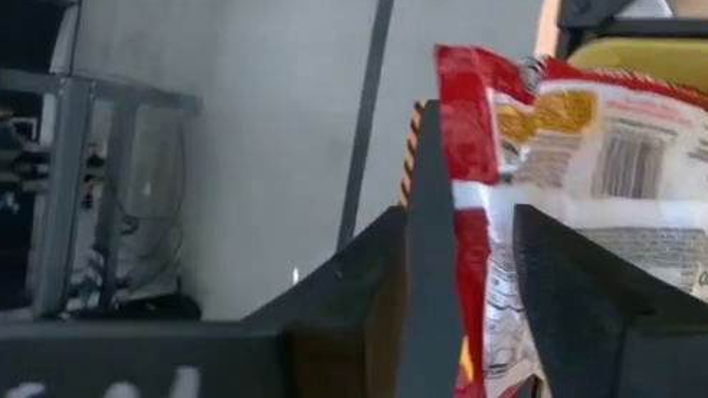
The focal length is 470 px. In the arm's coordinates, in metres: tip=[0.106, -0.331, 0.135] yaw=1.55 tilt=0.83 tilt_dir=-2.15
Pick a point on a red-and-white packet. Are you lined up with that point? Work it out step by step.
Red-and-white packet: at (597, 184)
Going straight down, the gripper lands at: (505, 216)
Gap right in the image ≈ 0.009 m
Gap up in the image ≈ 0.007 m
Image right, in the arm's axes = (cos(yaw), sin(yaw)) = (cos(1.55), sin(1.55)) = (0.021, 1.000)
Image up, in the arm's axes = (-sin(yaw), cos(yaw)) = (-1.000, 0.021)
Move = gap right × image right + gap up × image up = 0.009 × (0.021, 1.000) + 0.007 × (-1.000, 0.021) = (-0.007, 0.009) m
New position = tip + move = (0.106, -0.331) + (-0.007, 0.009) = (0.099, -0.322) m
Distance to move = √((-0.007)² + 0.009²) = 0.011 m
Lined up (within 0.02 m)? 0.011 < 0.02, so yes
